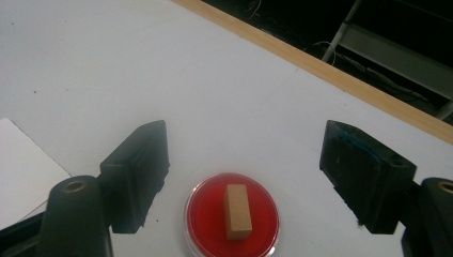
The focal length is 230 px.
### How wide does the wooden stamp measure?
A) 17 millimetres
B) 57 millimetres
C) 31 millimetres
A

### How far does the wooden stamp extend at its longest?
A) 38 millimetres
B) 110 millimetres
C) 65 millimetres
A

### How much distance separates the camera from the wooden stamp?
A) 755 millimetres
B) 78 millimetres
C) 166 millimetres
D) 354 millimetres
C

